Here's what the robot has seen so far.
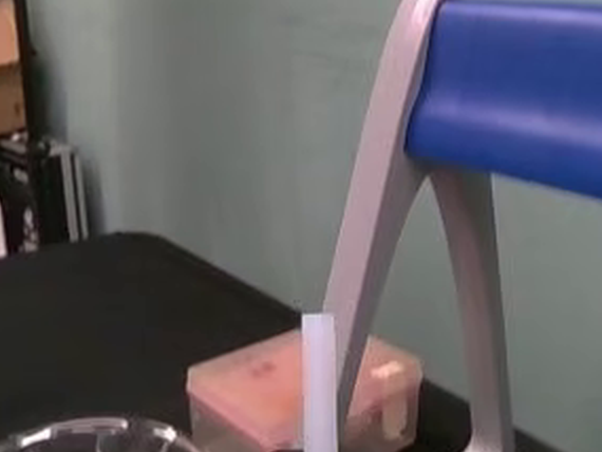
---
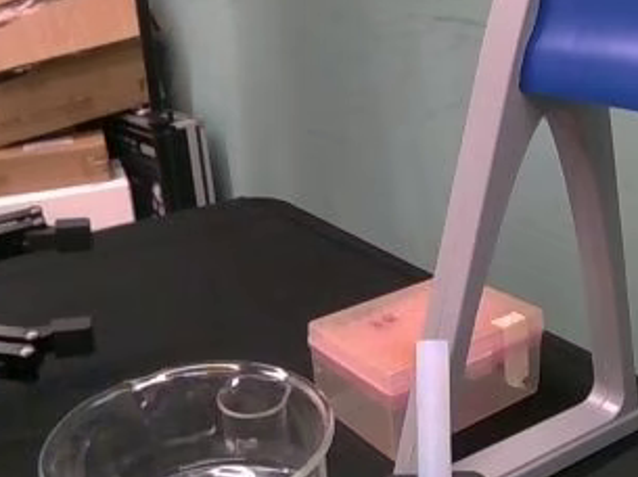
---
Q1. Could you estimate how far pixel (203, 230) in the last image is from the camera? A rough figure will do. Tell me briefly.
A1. I'd estimate 82 cm.

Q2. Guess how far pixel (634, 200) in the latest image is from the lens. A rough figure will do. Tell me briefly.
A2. Roughly 81 cm.

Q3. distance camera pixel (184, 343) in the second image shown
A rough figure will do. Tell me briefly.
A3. I'd say 60 cm.

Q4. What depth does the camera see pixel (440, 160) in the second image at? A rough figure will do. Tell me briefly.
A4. Around 110 cm.

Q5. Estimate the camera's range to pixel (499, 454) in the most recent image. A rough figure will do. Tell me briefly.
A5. 41 cm from the camera.

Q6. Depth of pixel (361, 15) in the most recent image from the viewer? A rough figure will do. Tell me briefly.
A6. 118 cm or so.

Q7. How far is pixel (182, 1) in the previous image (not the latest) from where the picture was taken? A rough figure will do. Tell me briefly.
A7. 132 cm.

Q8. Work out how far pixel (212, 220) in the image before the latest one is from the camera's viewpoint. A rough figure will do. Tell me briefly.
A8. I'd say 139 cm.

